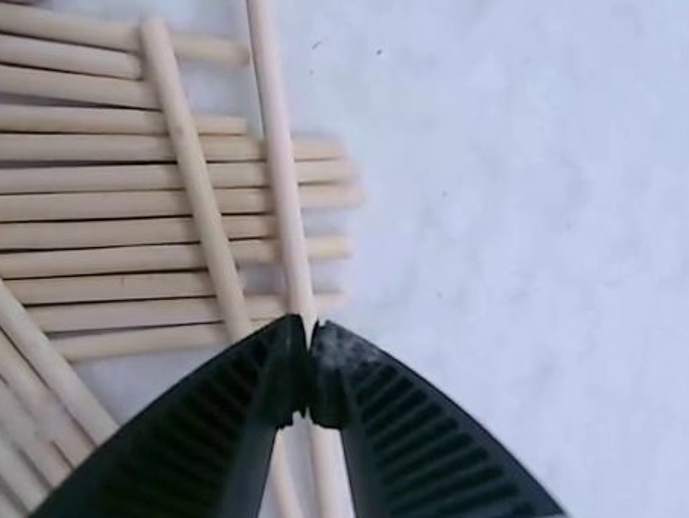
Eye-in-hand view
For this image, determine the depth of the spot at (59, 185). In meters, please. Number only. 0.145
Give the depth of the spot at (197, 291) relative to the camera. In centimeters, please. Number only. 15.1
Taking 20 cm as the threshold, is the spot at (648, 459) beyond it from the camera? no
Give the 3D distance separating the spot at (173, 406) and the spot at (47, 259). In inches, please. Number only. 2.2
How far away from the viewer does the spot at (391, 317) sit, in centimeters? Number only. 16.1
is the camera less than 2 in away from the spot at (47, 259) no
